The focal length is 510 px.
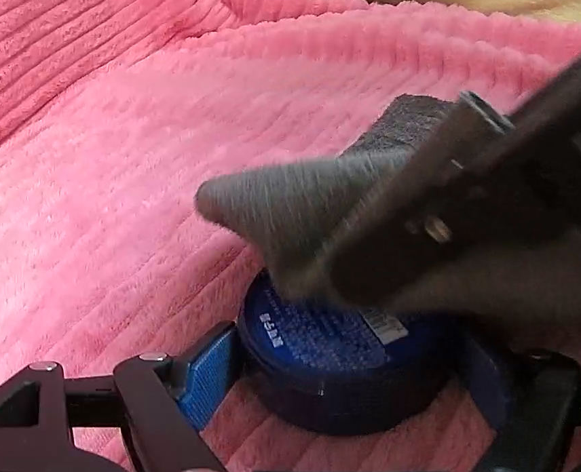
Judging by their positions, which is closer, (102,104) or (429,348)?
(429,348)

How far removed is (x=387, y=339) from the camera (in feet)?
0.399

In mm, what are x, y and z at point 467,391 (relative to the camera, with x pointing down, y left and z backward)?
(41, -45, -121)

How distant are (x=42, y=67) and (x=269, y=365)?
35.4 cm

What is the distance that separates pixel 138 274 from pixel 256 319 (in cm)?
8.2

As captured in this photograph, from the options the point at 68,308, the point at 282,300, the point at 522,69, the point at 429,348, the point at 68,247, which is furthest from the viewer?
the point at 522,69

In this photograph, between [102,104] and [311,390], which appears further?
[102,104]

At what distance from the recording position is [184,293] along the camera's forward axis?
0.609ft

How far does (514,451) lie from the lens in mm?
66

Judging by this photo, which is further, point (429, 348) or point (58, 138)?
point (58, 138)

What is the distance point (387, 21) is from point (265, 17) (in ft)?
0.455

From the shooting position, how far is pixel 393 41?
31.3 cm

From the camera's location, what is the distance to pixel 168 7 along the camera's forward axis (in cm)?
42.3

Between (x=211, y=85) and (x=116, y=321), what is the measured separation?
216mm

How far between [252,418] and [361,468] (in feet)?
0.111

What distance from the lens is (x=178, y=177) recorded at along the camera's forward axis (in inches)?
9.96

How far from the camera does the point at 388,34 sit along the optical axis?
0.315 m

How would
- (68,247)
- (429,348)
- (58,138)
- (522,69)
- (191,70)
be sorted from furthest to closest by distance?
(191,70), (58,138), (522,69), (68,247), (429,348)

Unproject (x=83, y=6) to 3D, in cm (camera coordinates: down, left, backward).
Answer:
(-19.6, 18.6, -38.5)

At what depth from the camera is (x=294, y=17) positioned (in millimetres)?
409

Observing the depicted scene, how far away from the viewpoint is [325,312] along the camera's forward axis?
0.440 ft

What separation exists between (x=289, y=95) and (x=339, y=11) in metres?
0.145

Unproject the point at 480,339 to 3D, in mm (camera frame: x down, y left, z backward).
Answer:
(25, -45, -114)
